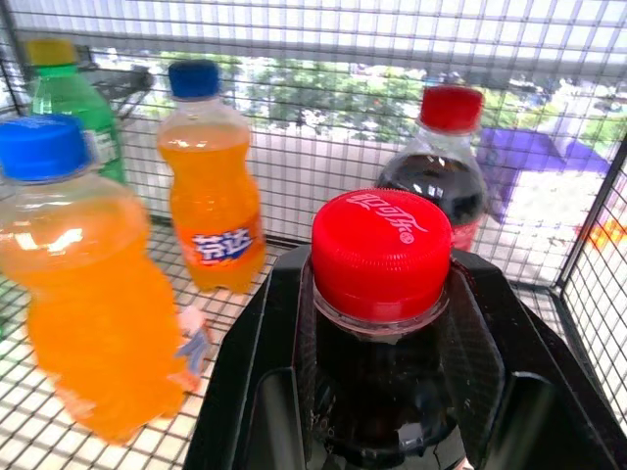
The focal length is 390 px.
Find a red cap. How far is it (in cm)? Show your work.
Location: (379, 240)
Edge pixels: (312, 252), (449, 259)
Apparent size = √((449 − 312)² + (259 − 252)²) = 137 px
Physical size ≈ 2.8 cm
Depth = focal length × physical size ÷ apparent size = 390 × 2.8 ÷ 137 = 8.0 cm
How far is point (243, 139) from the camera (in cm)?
28.7
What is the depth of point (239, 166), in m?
0.30
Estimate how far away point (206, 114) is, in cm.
27.2
